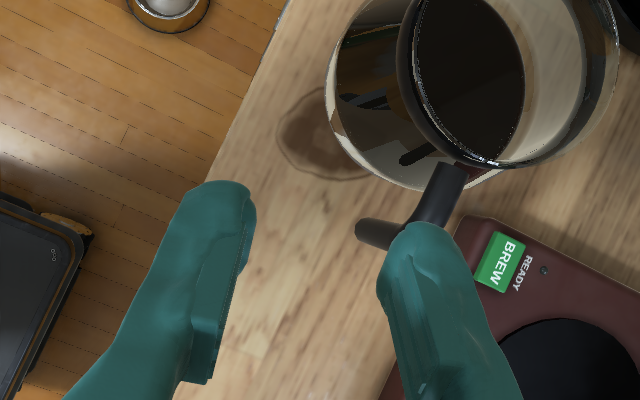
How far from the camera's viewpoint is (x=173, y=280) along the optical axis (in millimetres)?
91

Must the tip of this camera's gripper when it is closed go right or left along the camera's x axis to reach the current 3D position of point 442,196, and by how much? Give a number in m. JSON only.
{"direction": "right", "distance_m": 0.055}

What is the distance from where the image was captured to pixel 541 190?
0.382 m

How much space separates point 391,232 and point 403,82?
7.2 centimetres

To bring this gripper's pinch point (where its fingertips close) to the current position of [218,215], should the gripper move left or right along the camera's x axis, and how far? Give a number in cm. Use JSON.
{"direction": "left", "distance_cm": 2.0}

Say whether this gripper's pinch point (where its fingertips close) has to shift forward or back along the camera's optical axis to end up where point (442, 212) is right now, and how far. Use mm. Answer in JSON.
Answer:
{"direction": "forward", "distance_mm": 110}

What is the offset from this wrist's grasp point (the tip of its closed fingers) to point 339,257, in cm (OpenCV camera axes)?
(1.4, 2.9, 23.2)

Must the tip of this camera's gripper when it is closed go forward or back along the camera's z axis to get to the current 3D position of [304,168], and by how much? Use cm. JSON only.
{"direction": "forward", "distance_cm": 22.3}

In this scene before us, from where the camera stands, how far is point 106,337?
1201mm

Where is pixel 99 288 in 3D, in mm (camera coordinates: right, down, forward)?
(-507, 204, 1191)

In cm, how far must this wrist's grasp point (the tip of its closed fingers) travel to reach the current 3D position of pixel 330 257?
23.2

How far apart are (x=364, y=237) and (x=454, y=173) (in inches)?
3.11

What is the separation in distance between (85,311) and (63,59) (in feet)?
1.866

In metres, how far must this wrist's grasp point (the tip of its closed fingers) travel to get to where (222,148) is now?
0.225

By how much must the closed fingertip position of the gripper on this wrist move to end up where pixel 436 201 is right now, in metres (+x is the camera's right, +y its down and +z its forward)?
(0.052, -0.010, 0.109)

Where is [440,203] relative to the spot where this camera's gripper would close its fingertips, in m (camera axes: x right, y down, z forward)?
(0.054, -0.009, 0.109)

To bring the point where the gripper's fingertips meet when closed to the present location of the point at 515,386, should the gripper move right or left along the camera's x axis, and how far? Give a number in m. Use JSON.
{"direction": "right", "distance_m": 0.034}

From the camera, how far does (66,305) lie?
3.868 feet

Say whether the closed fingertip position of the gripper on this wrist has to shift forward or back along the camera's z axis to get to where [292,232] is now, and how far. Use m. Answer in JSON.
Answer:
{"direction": "forward", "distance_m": 0.224}

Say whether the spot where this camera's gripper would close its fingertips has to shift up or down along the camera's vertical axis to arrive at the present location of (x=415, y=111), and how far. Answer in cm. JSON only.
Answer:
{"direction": "up", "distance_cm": 5.0}
